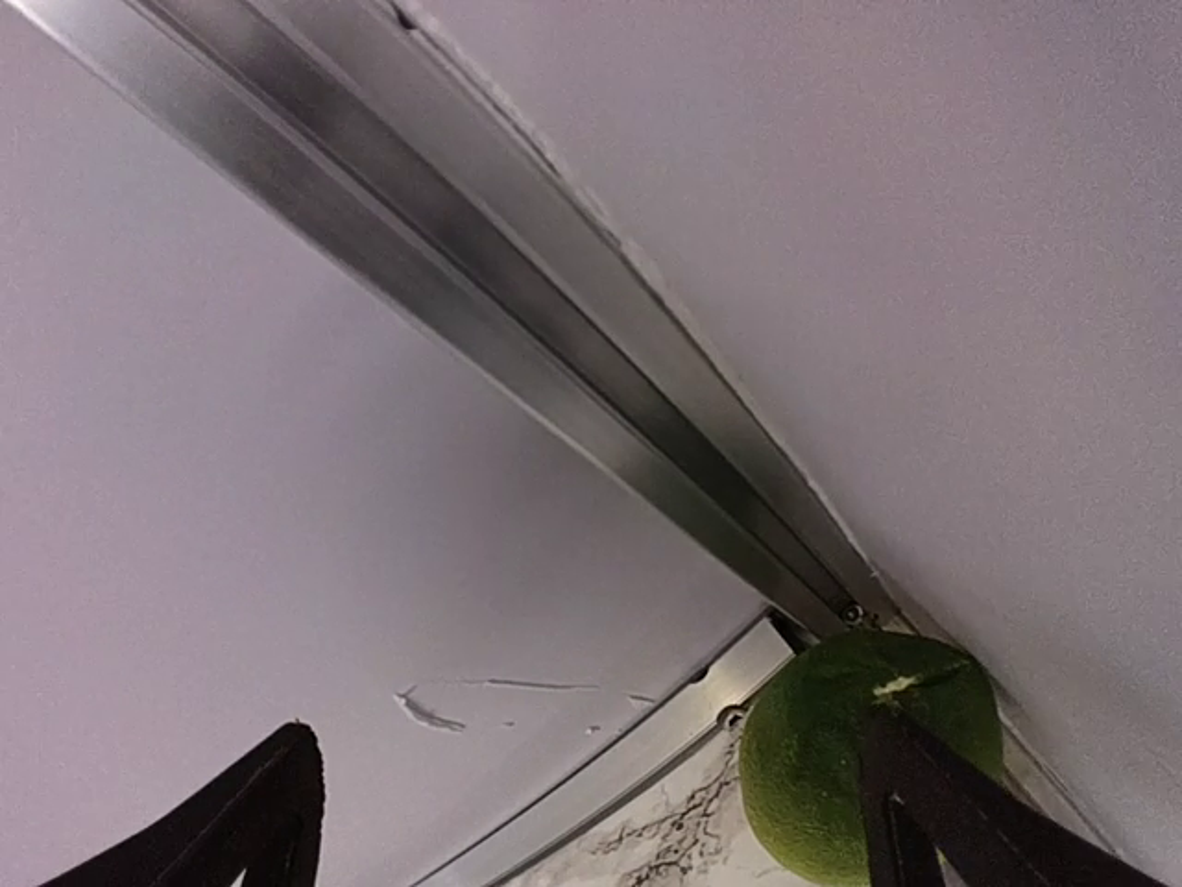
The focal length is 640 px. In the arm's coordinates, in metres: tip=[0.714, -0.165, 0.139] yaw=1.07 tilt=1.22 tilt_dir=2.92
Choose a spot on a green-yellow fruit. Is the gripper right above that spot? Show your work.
Green-yellow fruit: at (806, 721)
Where the gripper would land: (759, 787)
Error right in the image ~ 0.015 m
Error up in the image ~ 0.014 m
Image right, in the arm's axes = (cos(yaw), sin(yaw)) = (cos(1.07), sin(1.07)) = (0.480, 0.877)
Image up, in the arm's axes = (-sin(yaw), cos(yaw)) = (-0.877, 0.480)
Move = error right * image right + error up * image up = 0.015 * (0.480, 0.877) + 0.014 * (-0.877, 0.480) = (-0.005, 0.020) m
Goal = tip + move = (0.714, -0.165) + (-0.005, 0.020) = (0.709, -0.145) m
Length of the move = sqrt((-0.005)**2 + 0.020**2) = 0.021 m
Lined up (within 0.02 m)? 0.021 >= 0.02, so no
